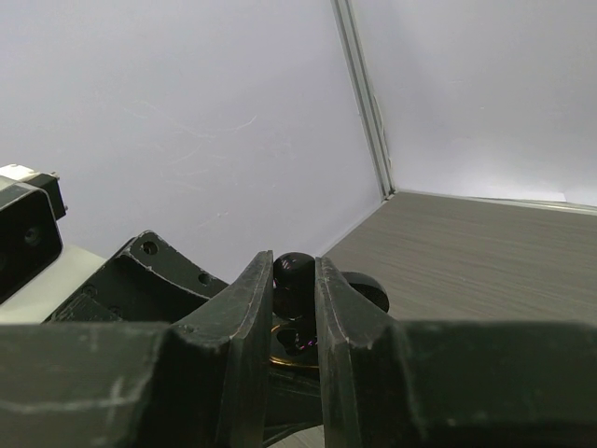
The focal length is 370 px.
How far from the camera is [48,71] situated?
48.3cm

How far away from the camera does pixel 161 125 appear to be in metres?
0.586

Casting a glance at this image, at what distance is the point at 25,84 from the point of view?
0.471 m

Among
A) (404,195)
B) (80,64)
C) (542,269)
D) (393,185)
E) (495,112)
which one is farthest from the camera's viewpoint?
(393,185)

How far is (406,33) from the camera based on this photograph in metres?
0.709

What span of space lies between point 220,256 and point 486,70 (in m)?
0.587

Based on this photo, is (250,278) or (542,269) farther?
(542,269)

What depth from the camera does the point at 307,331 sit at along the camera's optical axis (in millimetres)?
164

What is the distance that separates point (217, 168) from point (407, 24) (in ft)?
1.500

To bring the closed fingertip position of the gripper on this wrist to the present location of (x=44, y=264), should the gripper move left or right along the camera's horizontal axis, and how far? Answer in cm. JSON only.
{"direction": "left", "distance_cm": 11.7}

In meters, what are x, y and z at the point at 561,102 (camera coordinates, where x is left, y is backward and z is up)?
(-0.423, -0.586, 0.196)

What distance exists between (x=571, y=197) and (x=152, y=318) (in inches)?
29.20

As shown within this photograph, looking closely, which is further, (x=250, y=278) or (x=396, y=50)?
(x=396, y=50)

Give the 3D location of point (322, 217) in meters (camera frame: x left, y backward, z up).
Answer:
(-0.051, -0.835, 0.013)

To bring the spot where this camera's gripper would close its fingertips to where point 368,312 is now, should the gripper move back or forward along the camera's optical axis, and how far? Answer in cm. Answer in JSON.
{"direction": "back", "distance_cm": 6.0}

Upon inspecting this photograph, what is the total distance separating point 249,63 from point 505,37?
17.09 inches

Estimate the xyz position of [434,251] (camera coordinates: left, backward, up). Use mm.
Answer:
(-241, -656, -50)

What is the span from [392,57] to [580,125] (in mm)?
368

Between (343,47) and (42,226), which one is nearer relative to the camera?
(42,226)

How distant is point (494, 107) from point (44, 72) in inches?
28.48

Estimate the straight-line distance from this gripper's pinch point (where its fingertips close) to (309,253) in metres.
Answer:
0.681

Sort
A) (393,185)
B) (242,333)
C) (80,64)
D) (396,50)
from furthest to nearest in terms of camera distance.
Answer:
(393,185), (396,50), (80,64), (242,333)

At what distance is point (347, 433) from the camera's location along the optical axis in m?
0.052

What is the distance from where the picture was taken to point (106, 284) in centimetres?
17.0

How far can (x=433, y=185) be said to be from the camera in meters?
0.863

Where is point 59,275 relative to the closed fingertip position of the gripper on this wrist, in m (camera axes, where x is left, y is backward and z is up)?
(0.111, -0.022, -0.007)

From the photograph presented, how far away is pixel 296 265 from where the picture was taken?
0.141m
